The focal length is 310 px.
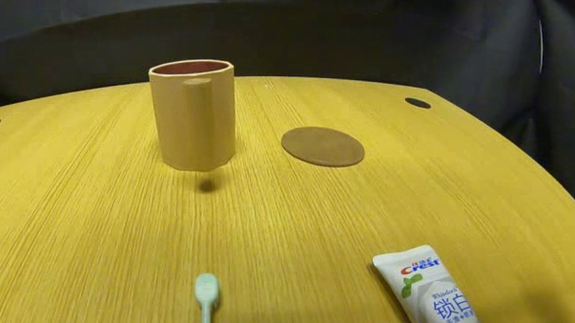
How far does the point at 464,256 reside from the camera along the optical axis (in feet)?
0.640

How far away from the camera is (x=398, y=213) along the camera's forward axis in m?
0.233

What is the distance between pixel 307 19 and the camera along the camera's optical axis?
0.533m

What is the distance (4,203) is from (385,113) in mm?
492

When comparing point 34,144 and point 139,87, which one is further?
point 139,87

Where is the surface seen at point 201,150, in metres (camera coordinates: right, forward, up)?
(-0.070, 0.246, 0.012)

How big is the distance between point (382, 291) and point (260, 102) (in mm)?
341

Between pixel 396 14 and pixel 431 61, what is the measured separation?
0.460ft

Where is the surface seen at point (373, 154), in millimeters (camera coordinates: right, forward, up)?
(92, 318, 10)

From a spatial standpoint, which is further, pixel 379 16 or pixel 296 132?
pixel 379 16

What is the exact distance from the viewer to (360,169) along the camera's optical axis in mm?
287

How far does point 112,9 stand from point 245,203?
50.2 centimetres

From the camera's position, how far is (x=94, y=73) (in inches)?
19.42

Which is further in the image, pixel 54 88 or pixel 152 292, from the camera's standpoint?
pixel 54 88

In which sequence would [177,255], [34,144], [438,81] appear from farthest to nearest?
[438,81], [34,144], [177,255]

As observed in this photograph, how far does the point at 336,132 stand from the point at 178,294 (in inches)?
10.55

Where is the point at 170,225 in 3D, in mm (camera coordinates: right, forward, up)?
(-81, 196, -50)

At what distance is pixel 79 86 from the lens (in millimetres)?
497

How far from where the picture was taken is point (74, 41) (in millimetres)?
443

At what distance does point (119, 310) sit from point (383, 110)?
0.447 m

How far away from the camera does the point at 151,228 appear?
191mm

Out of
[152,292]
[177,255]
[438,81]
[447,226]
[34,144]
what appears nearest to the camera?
[152,292]

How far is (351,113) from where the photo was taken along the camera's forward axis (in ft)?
1.387
